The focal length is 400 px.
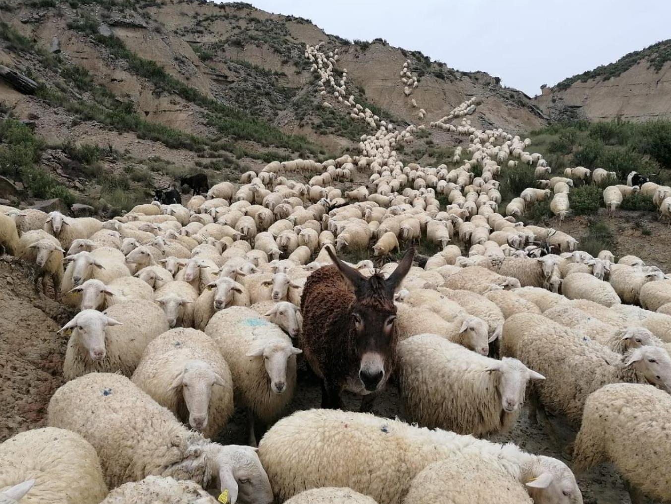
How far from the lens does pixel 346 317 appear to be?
15.6 ft

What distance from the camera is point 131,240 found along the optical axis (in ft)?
30.0

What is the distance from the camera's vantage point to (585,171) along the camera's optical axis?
660 inches

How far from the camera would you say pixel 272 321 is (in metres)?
5.94

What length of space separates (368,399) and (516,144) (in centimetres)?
2342

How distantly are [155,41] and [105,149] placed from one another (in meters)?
21.9

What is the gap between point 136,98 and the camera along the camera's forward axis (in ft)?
96.4

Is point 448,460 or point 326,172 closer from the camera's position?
point 448,460

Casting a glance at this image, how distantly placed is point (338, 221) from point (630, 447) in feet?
38.2

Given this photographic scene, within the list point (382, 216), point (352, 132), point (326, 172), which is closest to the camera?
point (382, 216)

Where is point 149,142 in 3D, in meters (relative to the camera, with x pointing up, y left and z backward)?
(5.96, 10.09, -22.35)

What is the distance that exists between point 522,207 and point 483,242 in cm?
469

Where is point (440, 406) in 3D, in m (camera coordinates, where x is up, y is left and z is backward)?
(-1.69, -1.15, -4.37)

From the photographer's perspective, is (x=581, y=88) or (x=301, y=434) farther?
(x=581, y=88)

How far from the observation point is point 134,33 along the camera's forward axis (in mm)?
34898

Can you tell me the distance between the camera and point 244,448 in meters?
3.18

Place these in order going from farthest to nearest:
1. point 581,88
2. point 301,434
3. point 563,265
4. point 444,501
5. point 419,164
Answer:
1. point 581,88
2. point 419,164
3. point 563,265
4. point 301,434
5. point 444,501

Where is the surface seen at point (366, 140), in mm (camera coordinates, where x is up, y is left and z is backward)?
(8566, -2437, -31120)

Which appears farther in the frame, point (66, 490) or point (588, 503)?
point (588, 503)

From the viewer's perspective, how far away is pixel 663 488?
3214mm

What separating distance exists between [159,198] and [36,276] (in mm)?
9976

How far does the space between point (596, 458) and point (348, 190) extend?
17.7m

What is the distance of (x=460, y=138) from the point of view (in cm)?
3230
